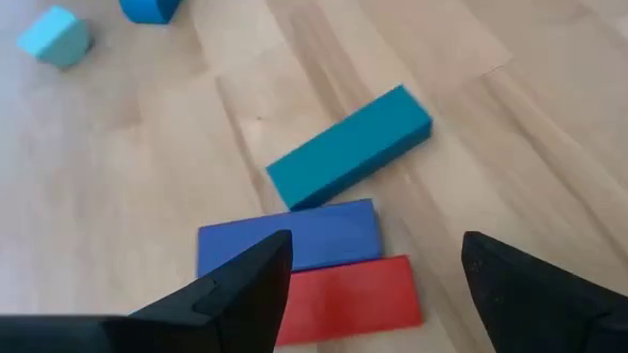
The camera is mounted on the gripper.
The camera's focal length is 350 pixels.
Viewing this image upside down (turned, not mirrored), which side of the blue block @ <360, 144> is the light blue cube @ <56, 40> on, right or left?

right

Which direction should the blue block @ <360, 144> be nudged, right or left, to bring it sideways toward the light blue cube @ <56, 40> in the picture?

left

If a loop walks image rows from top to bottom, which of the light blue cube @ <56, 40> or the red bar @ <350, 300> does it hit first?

the light blue cube

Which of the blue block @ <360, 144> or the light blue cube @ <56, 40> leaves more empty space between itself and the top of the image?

the blue block

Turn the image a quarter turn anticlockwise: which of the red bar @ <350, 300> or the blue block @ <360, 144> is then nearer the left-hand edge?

the blue block

